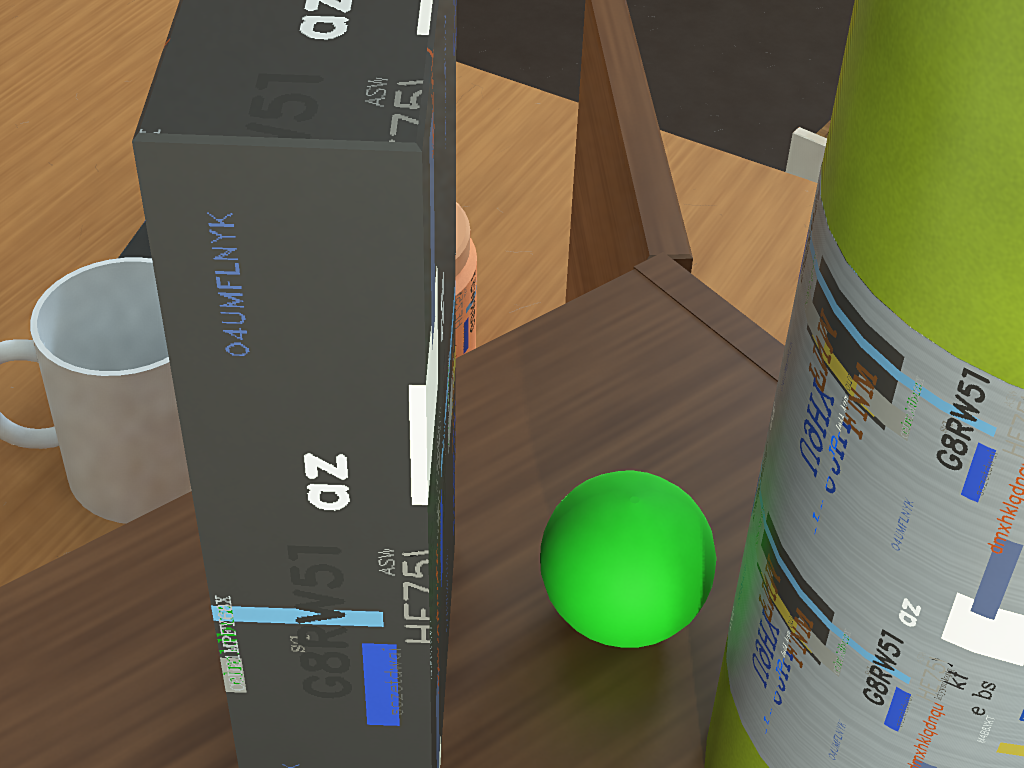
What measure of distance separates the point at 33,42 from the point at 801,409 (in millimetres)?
943

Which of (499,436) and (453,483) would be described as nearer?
(453,483)

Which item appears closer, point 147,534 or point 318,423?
point 318,423

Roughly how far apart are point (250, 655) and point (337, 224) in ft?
0.32

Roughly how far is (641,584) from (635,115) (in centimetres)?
22.4

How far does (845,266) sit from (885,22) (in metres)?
0.04

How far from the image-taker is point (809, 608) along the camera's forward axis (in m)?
0.26

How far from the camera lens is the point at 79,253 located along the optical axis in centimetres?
92.1

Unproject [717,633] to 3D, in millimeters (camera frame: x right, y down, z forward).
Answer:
(48, 58, 368)

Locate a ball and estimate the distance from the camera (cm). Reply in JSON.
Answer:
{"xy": [628, 559], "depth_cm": 33.8}

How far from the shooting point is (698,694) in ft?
1.17

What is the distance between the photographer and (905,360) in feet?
0.71

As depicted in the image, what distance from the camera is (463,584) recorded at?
377mm

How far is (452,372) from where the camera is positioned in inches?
12.92

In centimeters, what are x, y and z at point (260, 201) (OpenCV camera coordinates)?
(-3.3, -2.4, 20.4)

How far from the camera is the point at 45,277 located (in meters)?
0.91

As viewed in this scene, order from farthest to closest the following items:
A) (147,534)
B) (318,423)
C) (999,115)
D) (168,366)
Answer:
(168,366) → (147,534) → (318,423) → (999,115)

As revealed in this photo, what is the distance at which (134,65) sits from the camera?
41.89 inches
